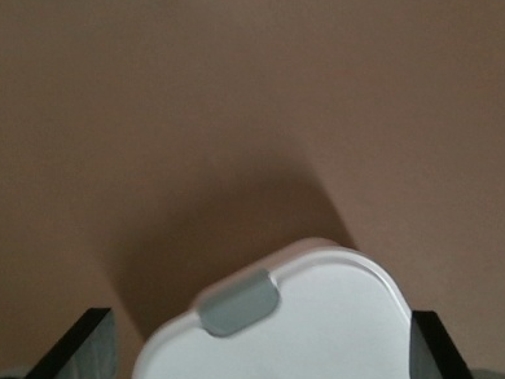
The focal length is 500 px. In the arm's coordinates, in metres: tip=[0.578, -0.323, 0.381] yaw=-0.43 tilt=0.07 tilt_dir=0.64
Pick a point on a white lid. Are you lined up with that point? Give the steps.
White lid: pixel (304, 364)
Where the gripper would land: (274, 203)
Error right in the picture ≈ 0.024 m
Error up in the picture ≈ -0.125 m
Picture right, in the arm's axes = (cos(yaw), sin(yaw)) = (cos(-0.43), sin(-0.43)) = (0.909, -0.417)
Picture up, in the arm's axes = (-sin(yaw), cos(yaw)) = (0.417, 0.909)
Move = error right · picture right + error up · picture up = 0.024 · (0.909, -0.417) + (-0.125) · (0.417, 0.909) = (-0.030, -0.124) m
Goal = tip + move = (0.578, -0.323) + (-0.030, -0.124) = (0.548, -0.447) m
Length of the move = √((-0.030)² + (-0.124)²) = 0.128 m
Lined up (within 0.02 m)? 0.128 ≥ 0.02, so no
